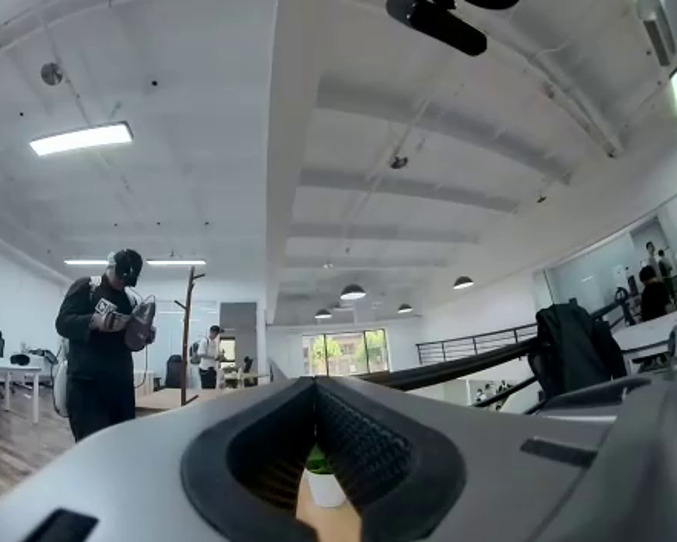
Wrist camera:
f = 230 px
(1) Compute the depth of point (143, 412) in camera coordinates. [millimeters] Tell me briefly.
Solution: The z-distance from the camera to point (143, 412) is 973 mm.
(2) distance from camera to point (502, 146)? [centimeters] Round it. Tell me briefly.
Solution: The range from the camera to point (502, 146) is 277 cm.
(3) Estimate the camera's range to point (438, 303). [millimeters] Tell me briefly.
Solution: Measured from the camera, point (438, 303) is 6676 mm away.
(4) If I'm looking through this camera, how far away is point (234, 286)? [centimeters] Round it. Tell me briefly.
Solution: Point (234, 286) appears at a camera distance of 473 cm.
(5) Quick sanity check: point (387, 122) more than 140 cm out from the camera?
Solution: Yes
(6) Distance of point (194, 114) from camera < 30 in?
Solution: No
